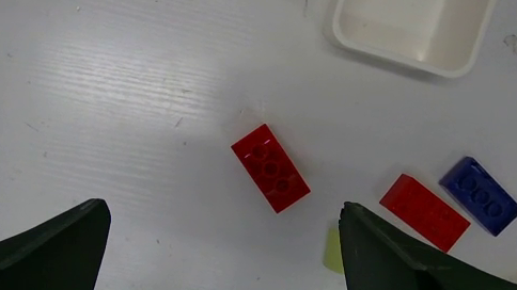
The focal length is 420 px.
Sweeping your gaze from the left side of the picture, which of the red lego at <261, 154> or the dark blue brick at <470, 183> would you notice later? The dark blue brick
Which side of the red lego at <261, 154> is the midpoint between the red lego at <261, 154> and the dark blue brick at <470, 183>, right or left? Right
